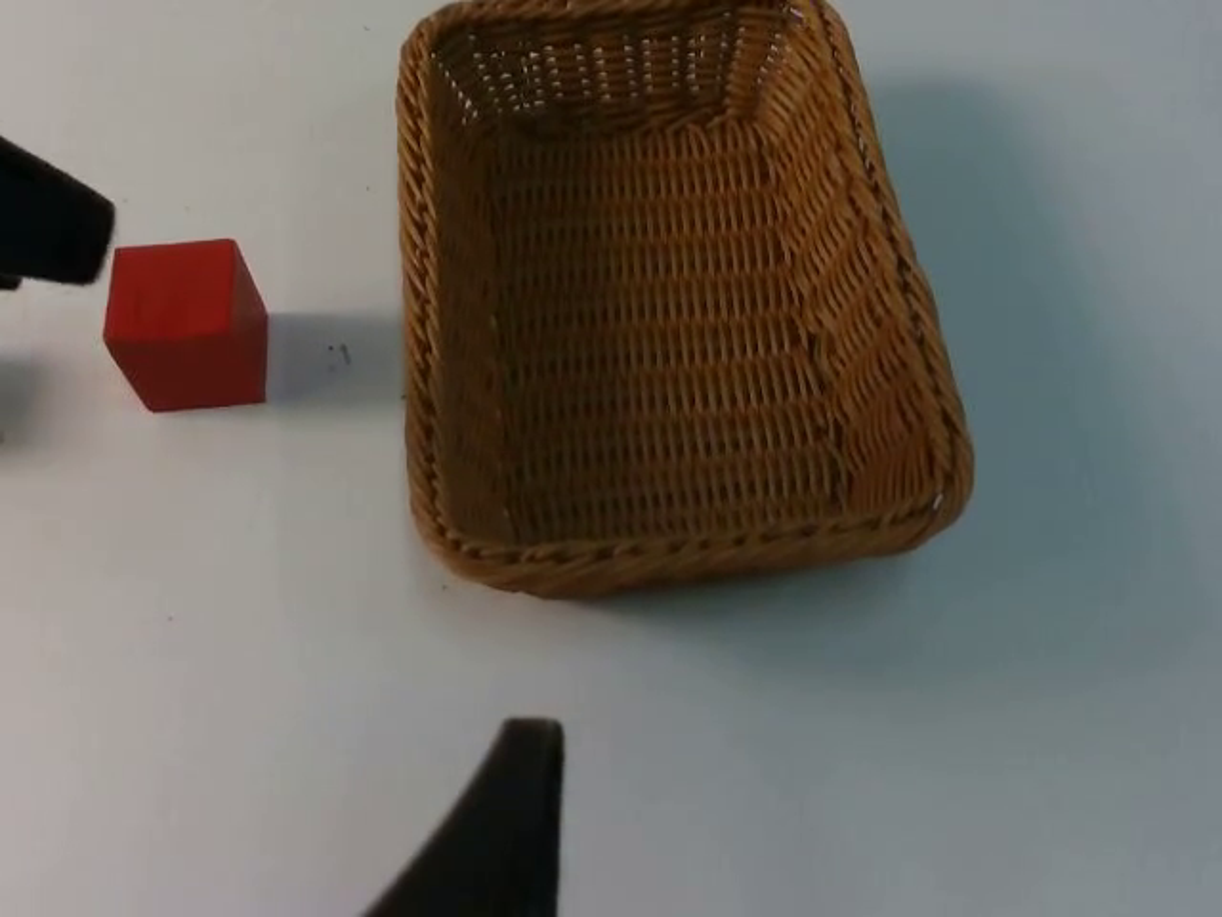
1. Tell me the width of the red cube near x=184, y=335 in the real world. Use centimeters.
Approximately 7.1 cm.
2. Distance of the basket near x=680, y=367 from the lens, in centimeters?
Roughly 50.7 cm.
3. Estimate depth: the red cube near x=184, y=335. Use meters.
Roughly 0.461 m from the viewpoint.
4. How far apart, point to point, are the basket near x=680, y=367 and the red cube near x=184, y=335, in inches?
Estimated: 8.0 in.
